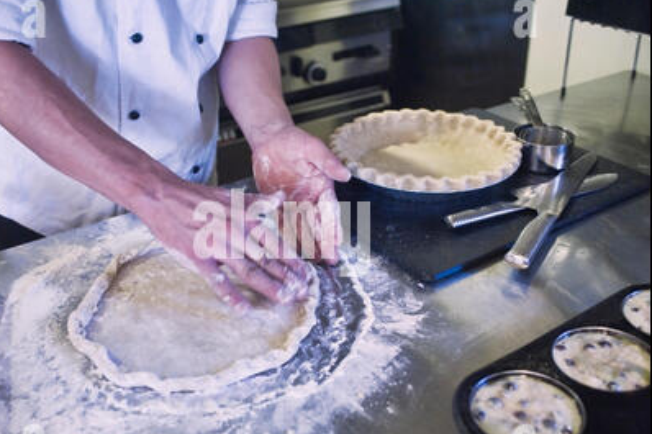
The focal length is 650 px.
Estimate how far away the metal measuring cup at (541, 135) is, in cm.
127.6
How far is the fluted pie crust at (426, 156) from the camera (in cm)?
136.4
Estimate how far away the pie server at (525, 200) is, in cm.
117.5
